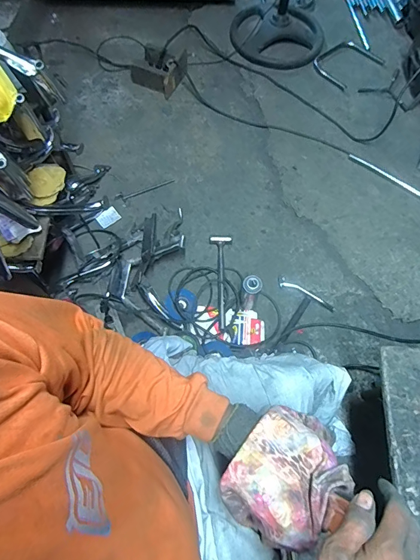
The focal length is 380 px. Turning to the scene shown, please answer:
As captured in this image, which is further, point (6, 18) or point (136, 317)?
point (6, 18)

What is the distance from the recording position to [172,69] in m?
1.518

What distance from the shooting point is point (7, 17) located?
68.74 inches

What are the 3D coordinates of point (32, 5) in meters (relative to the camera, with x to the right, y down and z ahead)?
(-0.814, -1.262, 1.736)

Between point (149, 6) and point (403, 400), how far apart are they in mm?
1939

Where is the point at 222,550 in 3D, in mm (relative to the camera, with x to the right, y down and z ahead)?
(16, 346, 484)

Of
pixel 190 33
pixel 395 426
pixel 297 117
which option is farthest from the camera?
pixel 190 33

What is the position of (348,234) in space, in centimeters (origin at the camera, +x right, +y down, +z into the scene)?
(47.3, -15.4, 129.1)

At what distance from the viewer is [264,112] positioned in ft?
5.024

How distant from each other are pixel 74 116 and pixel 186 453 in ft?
4.750

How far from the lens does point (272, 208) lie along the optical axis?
4.443 ft

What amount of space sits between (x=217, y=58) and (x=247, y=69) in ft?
0.504

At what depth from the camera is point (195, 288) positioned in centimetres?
121.0

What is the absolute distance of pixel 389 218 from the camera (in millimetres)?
1304

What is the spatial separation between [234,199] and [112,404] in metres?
1.043

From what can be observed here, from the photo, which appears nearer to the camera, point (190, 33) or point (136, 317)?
point (136, 317)

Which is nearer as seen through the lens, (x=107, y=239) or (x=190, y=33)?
(x=107, y=239)

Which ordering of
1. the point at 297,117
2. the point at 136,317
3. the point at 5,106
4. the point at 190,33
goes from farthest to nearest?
the point at 190,33, the point at 297,117, the point at 136,317, the point at 5,106

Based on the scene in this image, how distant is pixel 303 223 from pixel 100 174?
2.452 ft

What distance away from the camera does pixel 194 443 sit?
527 millimetres

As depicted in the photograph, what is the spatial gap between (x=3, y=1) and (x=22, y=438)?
2.202 m

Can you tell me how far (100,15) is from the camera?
70.04 inches

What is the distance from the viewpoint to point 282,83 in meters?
1.578
